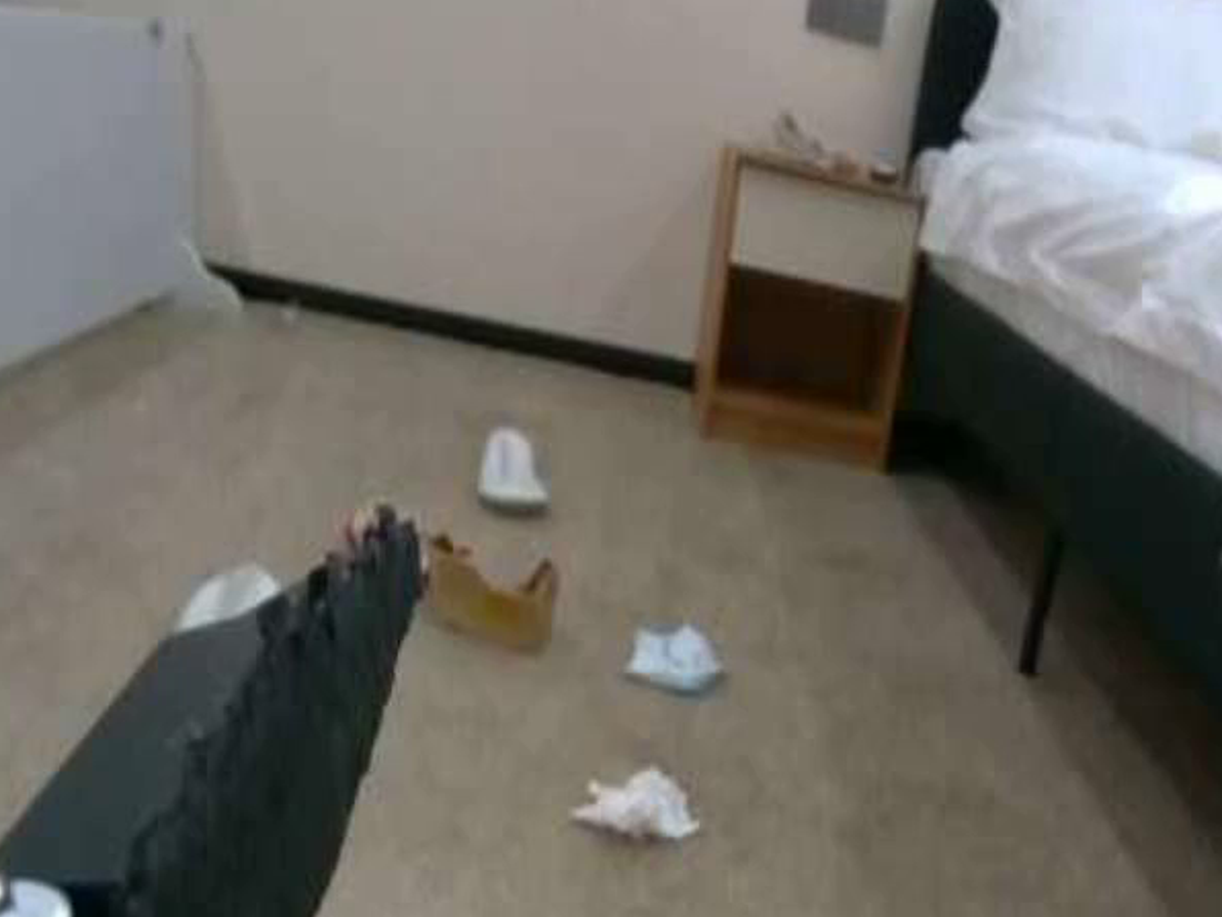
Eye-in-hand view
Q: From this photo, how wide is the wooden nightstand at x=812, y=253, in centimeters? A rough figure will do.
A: Best guess: 42 cm.
